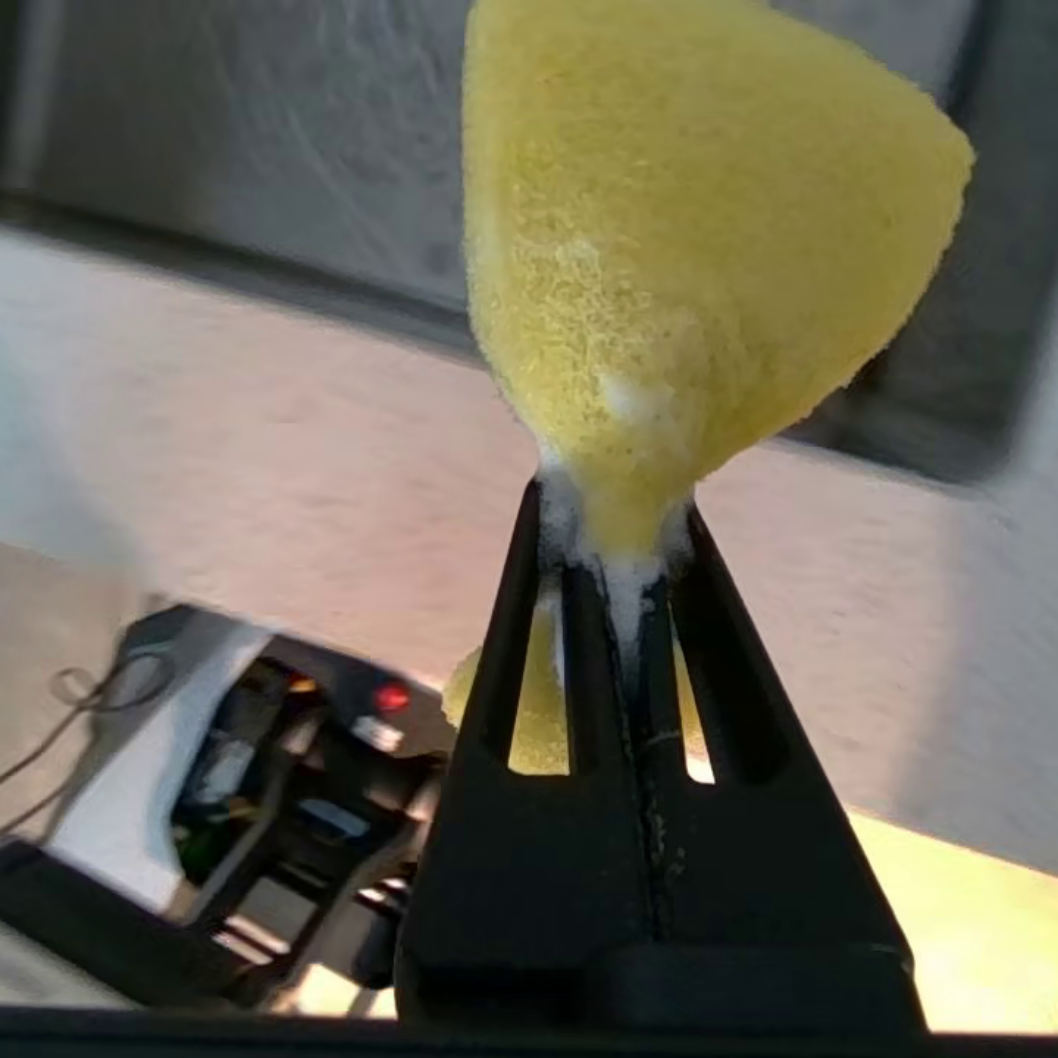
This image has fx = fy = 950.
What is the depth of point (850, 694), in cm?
28.4
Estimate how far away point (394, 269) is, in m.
0.51
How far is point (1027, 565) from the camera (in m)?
0.27
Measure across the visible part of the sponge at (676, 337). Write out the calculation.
Physical size: about 4.6 cm
Endpoints: (475, 337), (894, 337)
Size in pixels = 894 - 475 = 419 px
